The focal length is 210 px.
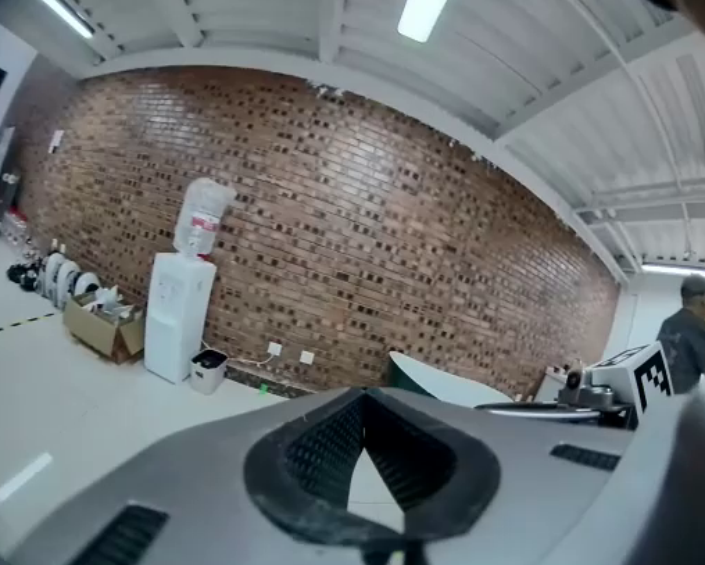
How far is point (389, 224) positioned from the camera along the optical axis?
1.48 m

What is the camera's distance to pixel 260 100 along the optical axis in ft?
4.17

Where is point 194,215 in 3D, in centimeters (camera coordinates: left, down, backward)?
(93.9, -39.8, -106.4)

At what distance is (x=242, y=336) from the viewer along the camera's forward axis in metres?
1.43

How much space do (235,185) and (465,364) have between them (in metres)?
2.37

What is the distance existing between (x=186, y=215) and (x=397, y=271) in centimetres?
144.6

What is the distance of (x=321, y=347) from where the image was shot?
1.50m

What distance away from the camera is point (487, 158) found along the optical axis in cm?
153.0

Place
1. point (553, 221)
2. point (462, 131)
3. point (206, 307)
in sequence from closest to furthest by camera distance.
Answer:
point (206, 307) < point (462, 131) < point (553, 221)

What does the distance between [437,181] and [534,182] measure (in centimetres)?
121.9

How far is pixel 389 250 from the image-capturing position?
1.50m

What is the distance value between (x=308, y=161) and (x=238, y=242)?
29.81 inches

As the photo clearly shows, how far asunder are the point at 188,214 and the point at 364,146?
4.196ft

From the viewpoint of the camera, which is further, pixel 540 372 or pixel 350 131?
pixel 540 372

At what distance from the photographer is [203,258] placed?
128.7 cm

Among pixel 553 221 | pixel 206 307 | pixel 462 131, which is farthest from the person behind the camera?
pixel 553 221

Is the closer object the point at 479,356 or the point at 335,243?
the point at 335,243

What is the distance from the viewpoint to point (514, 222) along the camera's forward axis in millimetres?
1615

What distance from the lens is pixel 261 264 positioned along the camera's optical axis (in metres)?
1.40

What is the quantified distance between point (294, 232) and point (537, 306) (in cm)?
241.7

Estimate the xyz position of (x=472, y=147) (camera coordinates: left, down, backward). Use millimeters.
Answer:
(-1040, -1191, -1498)

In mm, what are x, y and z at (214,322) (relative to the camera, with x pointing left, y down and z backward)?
(1027, 295, -1395)

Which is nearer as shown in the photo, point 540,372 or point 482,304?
point 482,304
